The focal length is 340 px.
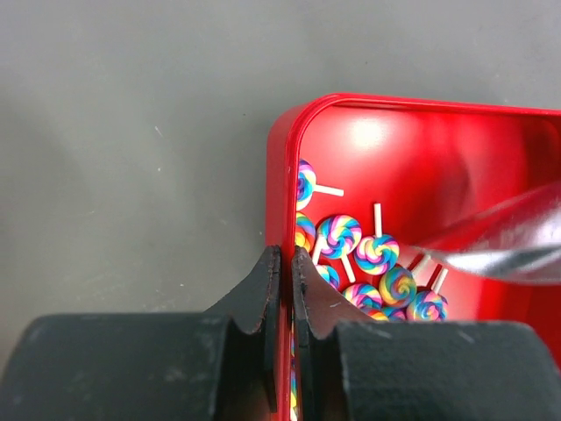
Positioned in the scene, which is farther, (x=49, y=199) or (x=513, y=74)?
(x=513, y=74)

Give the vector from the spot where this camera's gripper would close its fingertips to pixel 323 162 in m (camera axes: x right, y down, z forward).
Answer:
(0.020, -0.045, 0.038)

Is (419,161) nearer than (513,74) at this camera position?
Yes

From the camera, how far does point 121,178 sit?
205 millimetres

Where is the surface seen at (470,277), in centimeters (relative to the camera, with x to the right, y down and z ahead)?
(12.5, 4.5, 22.8)

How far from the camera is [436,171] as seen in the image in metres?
0.203

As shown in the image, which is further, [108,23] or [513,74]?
[513,74]

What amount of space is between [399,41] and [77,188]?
0.227 m

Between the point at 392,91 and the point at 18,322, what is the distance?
0.891ft

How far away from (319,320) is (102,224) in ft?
0.575

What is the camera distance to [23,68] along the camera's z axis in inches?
7.71

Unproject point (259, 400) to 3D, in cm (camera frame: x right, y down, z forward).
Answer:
(-0.5, 3.5, 6.2)

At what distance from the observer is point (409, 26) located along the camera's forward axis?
23.2cm

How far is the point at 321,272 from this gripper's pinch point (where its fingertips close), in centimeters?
4.8

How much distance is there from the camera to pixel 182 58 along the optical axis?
210mm

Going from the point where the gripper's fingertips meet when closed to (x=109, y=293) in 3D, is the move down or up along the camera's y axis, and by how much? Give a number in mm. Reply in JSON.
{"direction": "down", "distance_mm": 30}

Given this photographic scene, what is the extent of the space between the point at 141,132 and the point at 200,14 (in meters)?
0.082

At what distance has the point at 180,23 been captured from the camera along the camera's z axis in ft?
0.687

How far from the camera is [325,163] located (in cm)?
18.7

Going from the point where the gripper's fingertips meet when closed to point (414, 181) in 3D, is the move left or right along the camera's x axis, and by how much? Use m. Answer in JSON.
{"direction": "right", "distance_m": 0.075}

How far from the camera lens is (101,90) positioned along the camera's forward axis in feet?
0.665

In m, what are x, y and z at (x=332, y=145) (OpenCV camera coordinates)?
(0.026, -0.036, 0.186)

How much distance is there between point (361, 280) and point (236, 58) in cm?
15.8

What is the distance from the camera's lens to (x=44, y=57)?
0.649ft

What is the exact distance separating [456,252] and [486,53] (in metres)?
0.149
